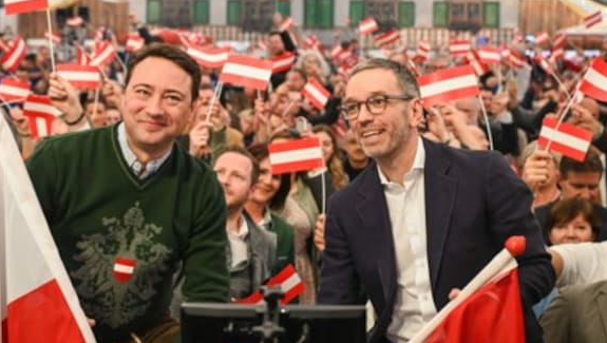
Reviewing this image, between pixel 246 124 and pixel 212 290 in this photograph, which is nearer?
pixel 212 290

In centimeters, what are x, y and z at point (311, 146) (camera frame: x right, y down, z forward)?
(5, -15, 796)

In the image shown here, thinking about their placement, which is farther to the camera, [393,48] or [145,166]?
[393,48]

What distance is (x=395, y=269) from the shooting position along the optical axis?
452 cm

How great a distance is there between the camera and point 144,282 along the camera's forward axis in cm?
459

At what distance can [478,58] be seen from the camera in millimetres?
17585

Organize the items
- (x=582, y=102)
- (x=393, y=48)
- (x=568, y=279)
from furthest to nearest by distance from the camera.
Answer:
(x=393, y=48)
(x=582, y=102)
(x=568, y=279)

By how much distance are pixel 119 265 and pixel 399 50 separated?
15854 mm

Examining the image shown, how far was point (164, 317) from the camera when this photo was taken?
4.81m

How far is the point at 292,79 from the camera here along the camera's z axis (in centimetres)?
1472

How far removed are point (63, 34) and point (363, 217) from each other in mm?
35165

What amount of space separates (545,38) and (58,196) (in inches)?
878

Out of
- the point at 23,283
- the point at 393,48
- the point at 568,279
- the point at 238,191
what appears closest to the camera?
the point at 23,283

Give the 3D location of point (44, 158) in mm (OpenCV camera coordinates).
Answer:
(-870, -43, 4555)

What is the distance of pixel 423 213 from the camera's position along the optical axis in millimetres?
4593

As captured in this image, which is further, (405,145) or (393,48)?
(393,48)

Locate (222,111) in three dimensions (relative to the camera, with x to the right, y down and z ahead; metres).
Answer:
(-0.63, -0.47, 10.60)

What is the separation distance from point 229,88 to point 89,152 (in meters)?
13.0

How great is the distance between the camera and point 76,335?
434cm

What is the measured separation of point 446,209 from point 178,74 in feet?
3.28

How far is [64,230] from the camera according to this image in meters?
4.56

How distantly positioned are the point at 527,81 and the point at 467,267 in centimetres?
1820

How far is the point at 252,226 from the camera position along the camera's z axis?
272 inches
